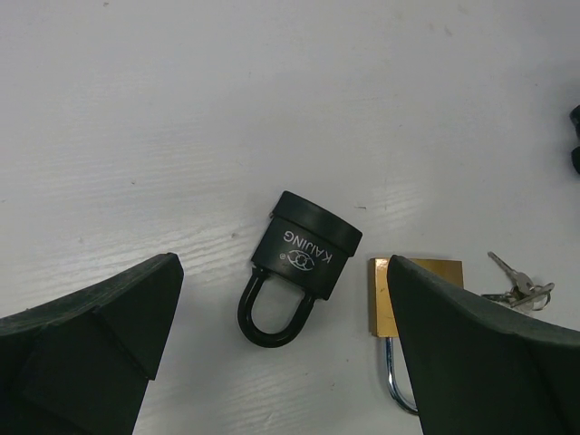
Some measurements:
In this image, which is closer: the surface at (257, 352) or the surface at (25, 386)? The surface at (25, 386)
The surface at (33, 167) is how far from the camera? Report lengths in inches. 8.2 in
Determine whether the surface at (188, 251) or the surface at (301, 113) is closer to the camera. The surface at (188, 251)
